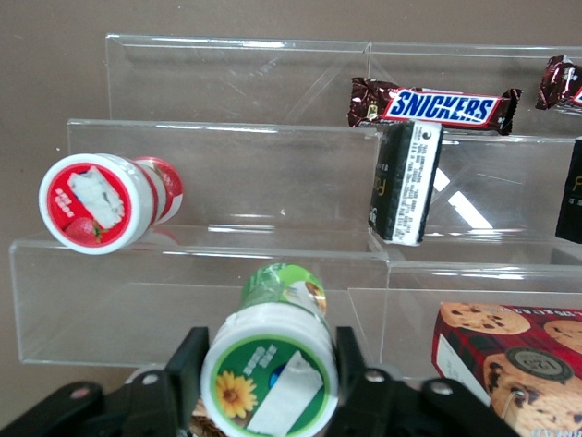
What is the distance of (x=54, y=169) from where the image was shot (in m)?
0.186

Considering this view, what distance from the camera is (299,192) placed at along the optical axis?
0.965 ft

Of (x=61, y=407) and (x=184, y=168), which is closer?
(x=61, y=407)

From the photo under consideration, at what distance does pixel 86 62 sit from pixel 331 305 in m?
0.323

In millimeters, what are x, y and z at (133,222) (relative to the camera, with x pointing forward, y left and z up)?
(190, 84, -2)

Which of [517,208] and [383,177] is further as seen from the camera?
[517,208]

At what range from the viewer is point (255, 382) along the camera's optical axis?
13.3 centimetres

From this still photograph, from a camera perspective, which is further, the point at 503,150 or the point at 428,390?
the point at 503,150

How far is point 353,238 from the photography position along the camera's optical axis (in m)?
0.294

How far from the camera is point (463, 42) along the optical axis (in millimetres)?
332

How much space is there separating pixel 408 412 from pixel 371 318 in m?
0.132

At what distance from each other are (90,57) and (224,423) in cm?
35.2

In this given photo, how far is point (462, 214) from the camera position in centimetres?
33.9

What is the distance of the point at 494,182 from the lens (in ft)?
1.085

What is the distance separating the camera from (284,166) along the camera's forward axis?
285 mm

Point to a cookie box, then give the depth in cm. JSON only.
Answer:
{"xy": [513, 358], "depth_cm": 15.8}

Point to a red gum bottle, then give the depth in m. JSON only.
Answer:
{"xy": [96, 201], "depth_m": 0.188}

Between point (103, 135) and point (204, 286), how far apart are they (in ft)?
0.453

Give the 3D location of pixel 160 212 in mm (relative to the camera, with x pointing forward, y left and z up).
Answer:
(227, 83, 4)
